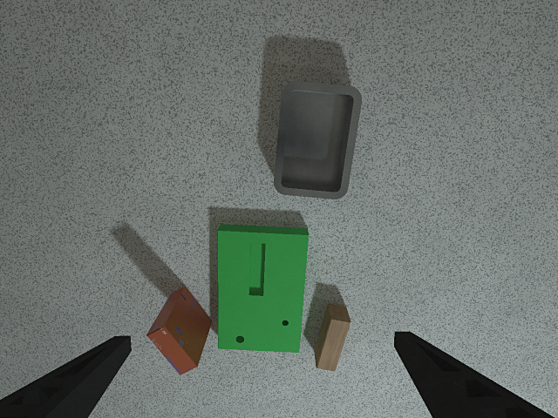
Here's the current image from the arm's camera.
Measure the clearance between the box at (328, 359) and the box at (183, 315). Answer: around 10 centimeters
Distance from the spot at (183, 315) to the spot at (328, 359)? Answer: around 13 centimeters
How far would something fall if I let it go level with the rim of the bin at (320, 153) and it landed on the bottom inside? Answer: around 2 centimeters
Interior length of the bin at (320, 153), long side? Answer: around 7 centimeters
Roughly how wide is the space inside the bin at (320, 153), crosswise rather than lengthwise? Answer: around 4 centimeters
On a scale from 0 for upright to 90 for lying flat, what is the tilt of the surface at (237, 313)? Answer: around 90 deg
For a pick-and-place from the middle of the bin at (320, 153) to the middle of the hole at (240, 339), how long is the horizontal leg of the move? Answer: around 18 centimeters
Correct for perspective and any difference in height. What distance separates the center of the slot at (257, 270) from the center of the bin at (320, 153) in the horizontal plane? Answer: around 11 centimeters
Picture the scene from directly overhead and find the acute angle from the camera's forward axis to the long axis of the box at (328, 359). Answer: around 9 deg
